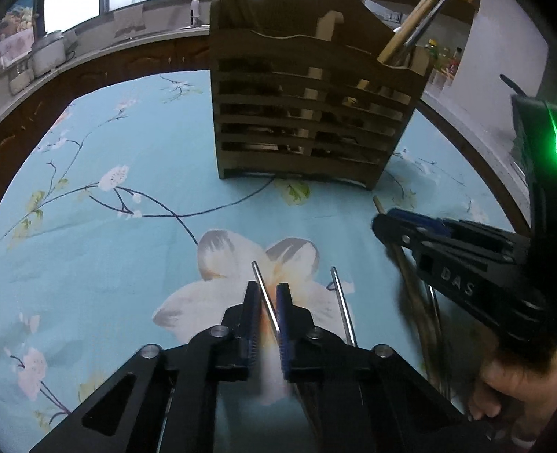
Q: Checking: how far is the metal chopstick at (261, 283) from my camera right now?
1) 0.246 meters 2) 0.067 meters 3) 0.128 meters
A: 3)
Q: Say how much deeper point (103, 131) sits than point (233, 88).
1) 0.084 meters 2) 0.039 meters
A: 1)
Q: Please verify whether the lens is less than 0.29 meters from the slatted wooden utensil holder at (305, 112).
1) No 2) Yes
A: 2)
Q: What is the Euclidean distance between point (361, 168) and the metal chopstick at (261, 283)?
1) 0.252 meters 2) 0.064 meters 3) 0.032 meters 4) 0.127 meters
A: 4)
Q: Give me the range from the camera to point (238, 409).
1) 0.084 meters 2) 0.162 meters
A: 1)
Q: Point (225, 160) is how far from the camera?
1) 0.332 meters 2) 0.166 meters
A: 2)
